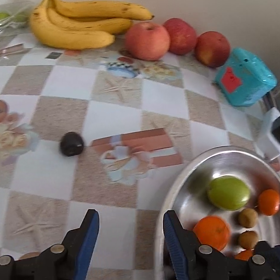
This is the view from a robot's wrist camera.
foreground pick, the dark plum at (x=72, y=144) vs the teal box at (x=244, y=80):
the dark plum
width of the dark plum at (x=72, y=144) in scene:
25 millimetres
distance from the teal box at (x=244, y=80) to the dark plum at (x=72, y=144):
270 millimetres
